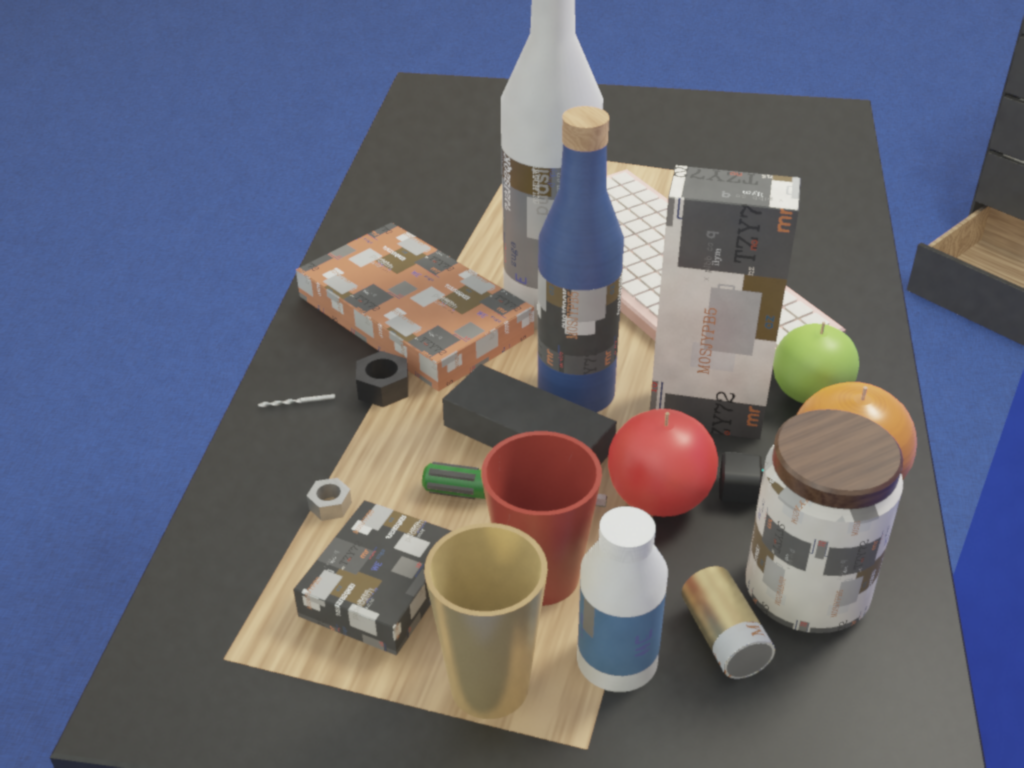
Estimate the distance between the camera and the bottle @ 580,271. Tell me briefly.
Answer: About 0.815 m from the camera.
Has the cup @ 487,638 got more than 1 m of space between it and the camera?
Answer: No
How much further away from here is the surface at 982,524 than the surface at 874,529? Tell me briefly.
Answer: 0.938 m, approximately.
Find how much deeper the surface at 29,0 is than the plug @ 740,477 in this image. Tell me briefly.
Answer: Roughly 2.753 m.
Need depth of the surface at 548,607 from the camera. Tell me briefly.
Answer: The depth is 0.758 m.
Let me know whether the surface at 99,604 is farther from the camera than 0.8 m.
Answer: Yes
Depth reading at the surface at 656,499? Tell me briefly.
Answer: Depth: 0.782 m.
